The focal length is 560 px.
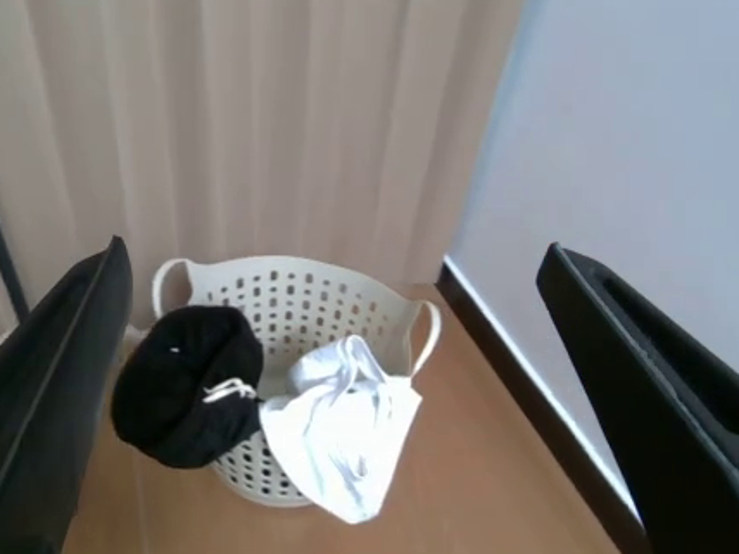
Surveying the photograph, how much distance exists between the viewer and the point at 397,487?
111.9cm

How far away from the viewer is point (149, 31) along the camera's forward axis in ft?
2.977

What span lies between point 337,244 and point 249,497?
0.626m

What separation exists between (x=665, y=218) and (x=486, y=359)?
1.940ft

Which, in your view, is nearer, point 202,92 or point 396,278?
point 202,92

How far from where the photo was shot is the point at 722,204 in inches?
34.02

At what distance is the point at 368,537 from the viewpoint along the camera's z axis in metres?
1.033

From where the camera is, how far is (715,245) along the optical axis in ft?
2.888

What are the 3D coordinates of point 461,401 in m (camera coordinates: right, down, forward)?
(0.209, 0.287, 1.320)

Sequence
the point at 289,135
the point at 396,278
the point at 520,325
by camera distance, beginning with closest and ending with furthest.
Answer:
the point at 289,135
the point at 520,325
the point at 396,278

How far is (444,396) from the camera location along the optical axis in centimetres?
132.0

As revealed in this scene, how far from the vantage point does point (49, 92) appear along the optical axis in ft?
3.038

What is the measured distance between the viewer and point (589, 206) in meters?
1.080

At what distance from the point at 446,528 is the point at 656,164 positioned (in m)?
0.733

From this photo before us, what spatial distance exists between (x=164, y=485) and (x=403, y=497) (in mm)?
465

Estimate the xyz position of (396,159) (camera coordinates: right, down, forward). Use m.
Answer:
(0.056, -0.259, 1.265)

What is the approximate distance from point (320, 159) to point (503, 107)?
0.406 meters

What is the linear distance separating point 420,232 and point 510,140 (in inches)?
12.50

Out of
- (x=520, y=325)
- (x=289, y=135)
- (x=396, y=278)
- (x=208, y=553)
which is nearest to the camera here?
(x=208, y=553)

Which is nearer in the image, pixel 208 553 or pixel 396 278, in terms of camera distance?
pixel 208 553

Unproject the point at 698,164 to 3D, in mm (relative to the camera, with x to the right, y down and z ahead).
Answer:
(476, -164, 887)

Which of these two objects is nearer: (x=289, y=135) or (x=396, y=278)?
(x=289, y=135)

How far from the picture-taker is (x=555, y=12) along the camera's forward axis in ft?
3.555
